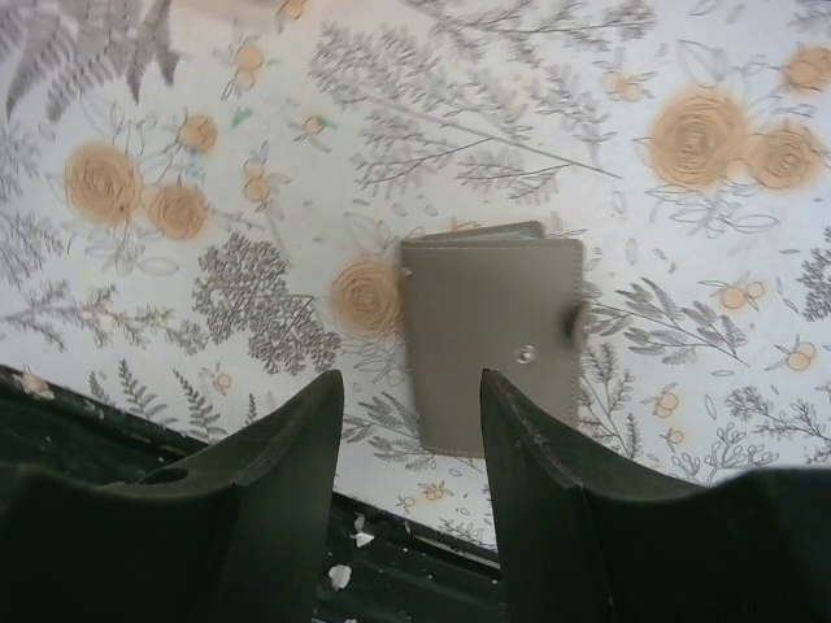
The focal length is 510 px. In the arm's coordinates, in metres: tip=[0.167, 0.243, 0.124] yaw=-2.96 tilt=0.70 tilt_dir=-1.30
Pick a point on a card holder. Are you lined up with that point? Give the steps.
Card holder: pixel (492, 336)
Going straight down, the gripper lands at: (428, 323)
Offset right in the picture ≈ 0.030 m
Offset up in the picture ≈ -0.004 m
Picture right, in the arm's axes = (cos(yaw), sin(yaw)) = (cos(-2.96), sin(-2.96)) = (-0.984, -0.181)
Picture up, in the arm's axes = (-sin(yaw), cos(yaw)) = (0.181, -0.984)
Move = offset right × picture right + offset up × picture up = 0.030 × (-0.984, -0.181) + (-0.004) × (0.181, -0.984) = (-0.030, -0.001) m
Target = tip + move = (0.167, 0.243) + (-0.030, -0.001) = (0.137, 0.242) m
Length of the move = √((-0.030)² + (-0.001)²) = 0.030 m
Lined up (within 0.02 m)? 0.030 ≥ 0.02, so no
